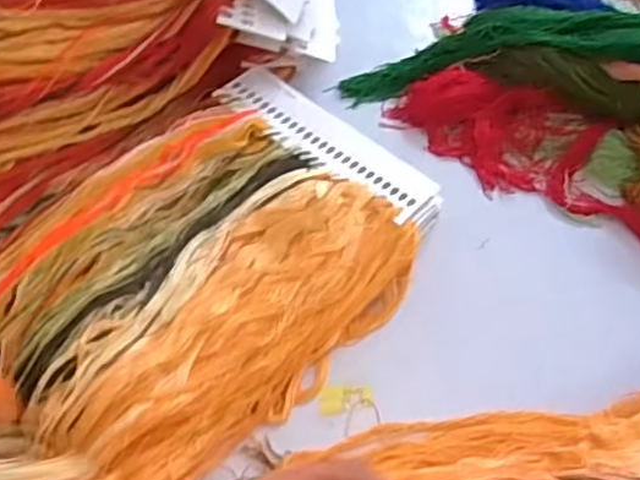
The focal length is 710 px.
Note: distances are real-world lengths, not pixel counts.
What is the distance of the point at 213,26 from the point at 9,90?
0.724 ft

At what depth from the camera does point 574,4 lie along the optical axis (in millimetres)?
894

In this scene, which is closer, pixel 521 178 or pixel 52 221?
pixel 52 221

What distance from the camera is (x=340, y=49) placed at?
912 millimetres

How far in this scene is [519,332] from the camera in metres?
0.75

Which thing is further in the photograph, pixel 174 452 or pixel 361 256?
pixel 361 256

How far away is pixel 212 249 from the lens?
701 millimetres

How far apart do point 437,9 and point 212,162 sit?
1.357 ft

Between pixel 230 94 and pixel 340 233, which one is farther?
pixel 230 94

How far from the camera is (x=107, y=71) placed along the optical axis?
764 millimetres

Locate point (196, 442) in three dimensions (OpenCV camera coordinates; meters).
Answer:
(-0.108, 0.176, 0.631)

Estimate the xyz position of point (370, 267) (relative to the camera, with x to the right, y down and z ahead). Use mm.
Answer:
(50, 27, 711)

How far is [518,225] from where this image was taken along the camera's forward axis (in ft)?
2.54

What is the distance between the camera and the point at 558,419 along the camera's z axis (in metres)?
0.66

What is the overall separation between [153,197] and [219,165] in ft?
0.26

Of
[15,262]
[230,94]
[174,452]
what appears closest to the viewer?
[174,452]

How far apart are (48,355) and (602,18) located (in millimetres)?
711

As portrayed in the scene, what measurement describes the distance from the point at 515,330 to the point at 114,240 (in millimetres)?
423

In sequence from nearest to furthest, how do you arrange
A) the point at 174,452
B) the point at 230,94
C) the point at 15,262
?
the point at 174,452 < the point at 15,262 < the point at 230,94

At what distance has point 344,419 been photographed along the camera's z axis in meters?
0.67

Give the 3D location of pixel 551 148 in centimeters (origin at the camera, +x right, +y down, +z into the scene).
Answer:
(27.4, -10.8, 83.6)

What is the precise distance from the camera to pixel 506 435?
64.8cm

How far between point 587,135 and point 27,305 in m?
0.64
